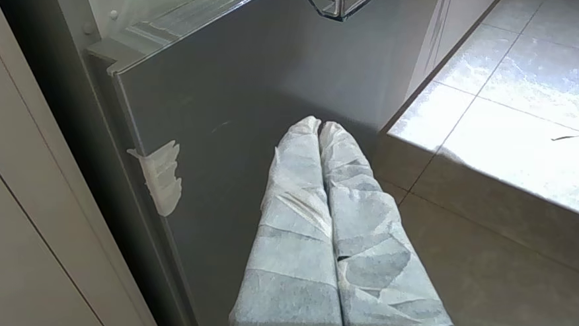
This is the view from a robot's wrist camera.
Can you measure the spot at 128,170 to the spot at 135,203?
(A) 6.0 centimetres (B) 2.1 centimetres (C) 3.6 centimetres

(A)

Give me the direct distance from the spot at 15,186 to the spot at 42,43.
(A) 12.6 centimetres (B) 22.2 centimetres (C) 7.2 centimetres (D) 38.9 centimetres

(A)

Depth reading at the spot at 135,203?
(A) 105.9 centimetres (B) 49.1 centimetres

(B)

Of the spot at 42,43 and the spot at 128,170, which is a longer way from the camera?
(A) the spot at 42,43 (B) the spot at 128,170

(B)

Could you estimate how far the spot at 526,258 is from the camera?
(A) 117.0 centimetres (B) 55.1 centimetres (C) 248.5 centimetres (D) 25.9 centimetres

(A)

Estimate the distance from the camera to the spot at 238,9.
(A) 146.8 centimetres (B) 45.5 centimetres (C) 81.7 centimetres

(B)

